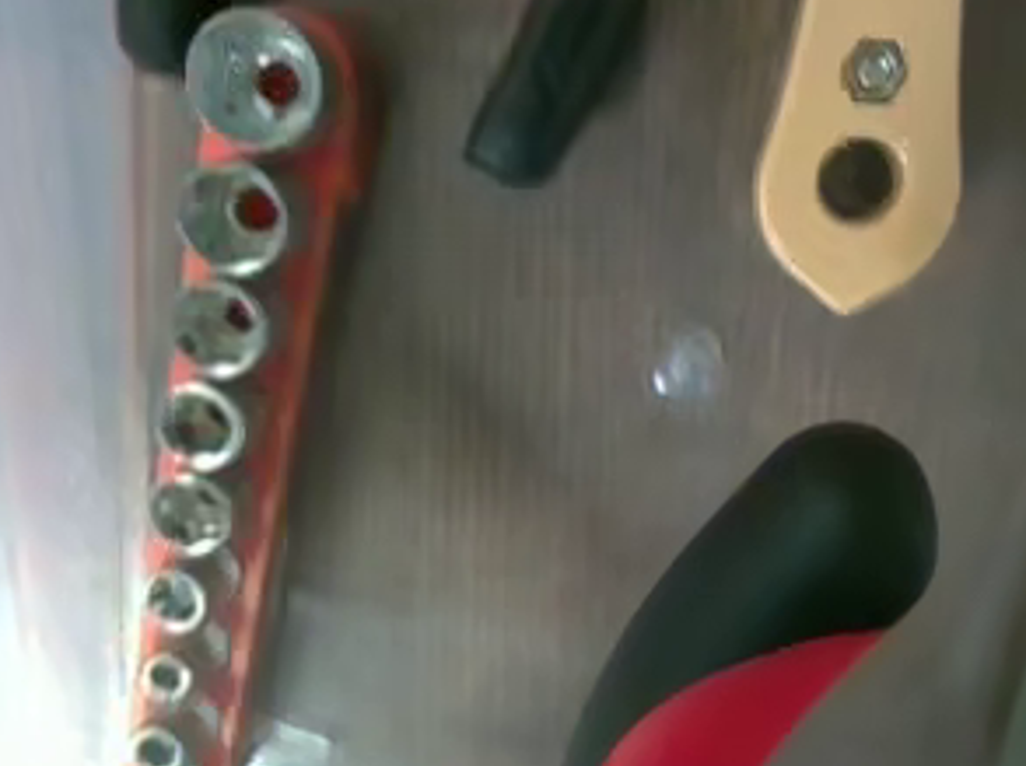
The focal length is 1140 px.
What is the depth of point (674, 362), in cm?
16.4
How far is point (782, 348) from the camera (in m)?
0.16
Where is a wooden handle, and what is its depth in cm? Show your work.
Location: (859, 148)
Opposite edges: (787, 84), (959, 93)
Apparent size = √((959 − 787)² + (93 − 84)²) = 172 px
Real size ≈ 2.1 cm
Distance from the camera = focal length × real size / apparent size = 1140 × 2.1 / 172 = 13.9 cm
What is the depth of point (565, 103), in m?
0.14
